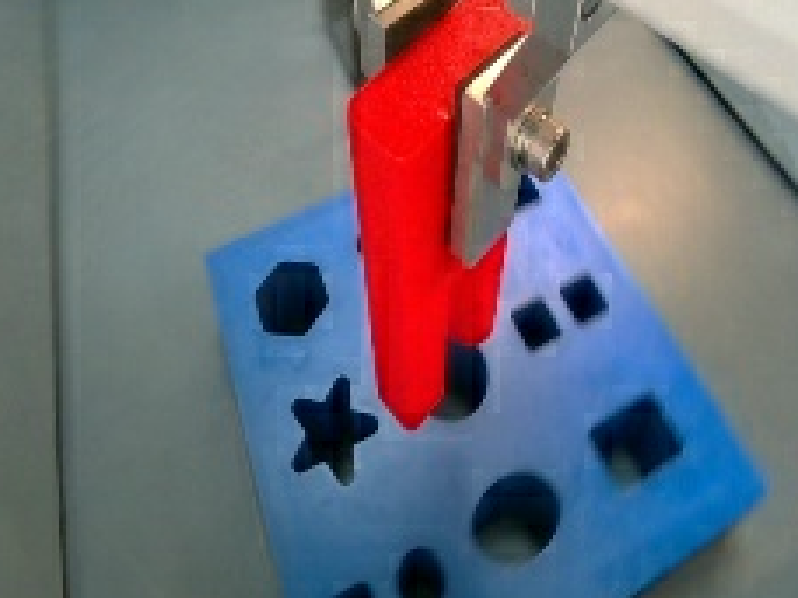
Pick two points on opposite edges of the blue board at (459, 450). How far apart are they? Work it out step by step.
True size: about 23.4 cm
Edges: (259, 500), (704, 389)
Size in pixels = sqrt((704 - 259)^2 + (500 - 389)^2) = 459 px
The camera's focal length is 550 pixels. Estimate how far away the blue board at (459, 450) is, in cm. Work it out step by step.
Distance = focal length * true size / size in pixels = 550 * 23.4 / 459 = 28.0 cm
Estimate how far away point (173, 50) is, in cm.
50.1
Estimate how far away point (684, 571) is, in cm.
29.7
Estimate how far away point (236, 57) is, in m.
0.497
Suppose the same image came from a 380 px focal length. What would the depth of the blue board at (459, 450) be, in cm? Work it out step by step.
Distance = focal length * true size / size in pixels = 380 * 23.4 / 459 = 19.4 cm
